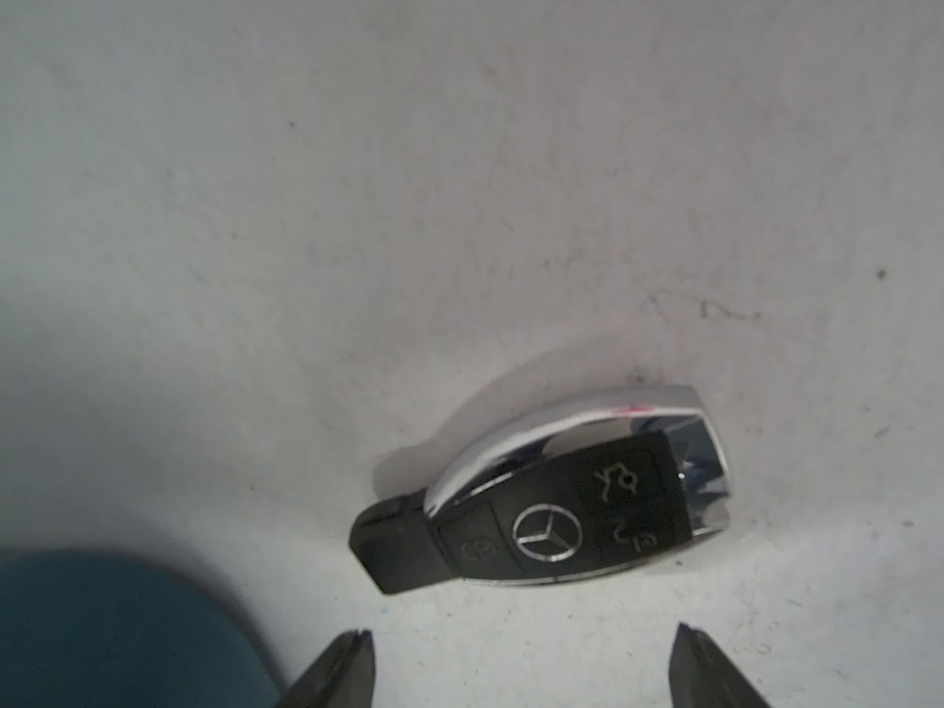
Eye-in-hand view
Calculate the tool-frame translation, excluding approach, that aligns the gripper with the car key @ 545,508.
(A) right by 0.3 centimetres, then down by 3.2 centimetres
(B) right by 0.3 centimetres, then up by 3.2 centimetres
B
